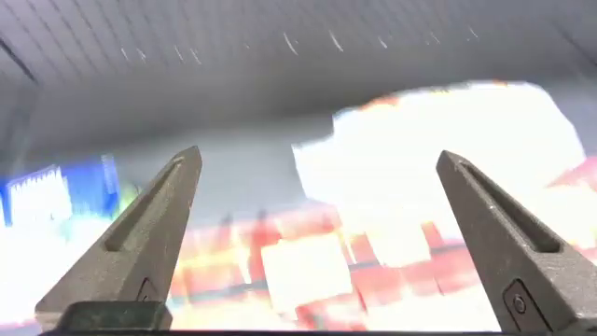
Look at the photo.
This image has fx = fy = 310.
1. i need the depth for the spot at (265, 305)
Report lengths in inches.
12.6 in
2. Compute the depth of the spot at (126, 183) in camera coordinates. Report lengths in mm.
363 mm
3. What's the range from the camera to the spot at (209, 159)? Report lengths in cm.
38.6 cm
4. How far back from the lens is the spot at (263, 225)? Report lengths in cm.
34.3 cm
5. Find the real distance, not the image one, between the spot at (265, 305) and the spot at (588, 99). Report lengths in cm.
53.6 cm
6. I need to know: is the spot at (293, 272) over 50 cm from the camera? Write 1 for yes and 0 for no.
0
